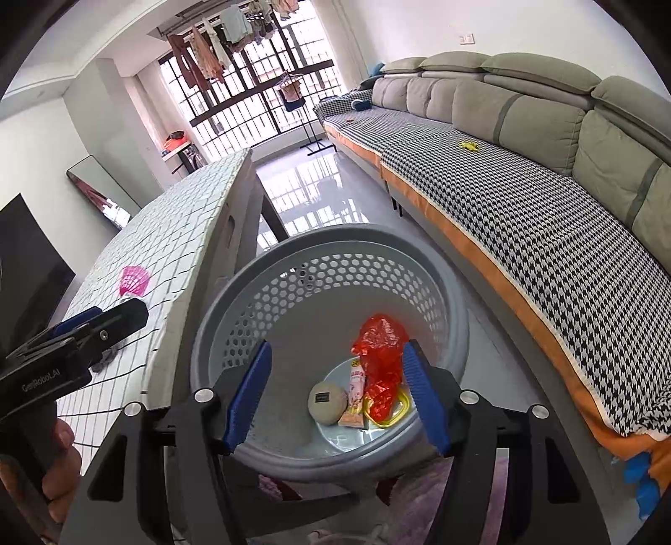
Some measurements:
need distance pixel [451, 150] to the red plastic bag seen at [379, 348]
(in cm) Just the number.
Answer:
101.7
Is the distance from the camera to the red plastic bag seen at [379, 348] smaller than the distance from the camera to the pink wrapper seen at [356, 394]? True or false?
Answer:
true
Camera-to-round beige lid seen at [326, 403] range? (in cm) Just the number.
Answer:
37.5
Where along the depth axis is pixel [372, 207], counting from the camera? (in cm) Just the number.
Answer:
165.7
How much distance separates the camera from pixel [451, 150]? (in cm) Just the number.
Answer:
94.1
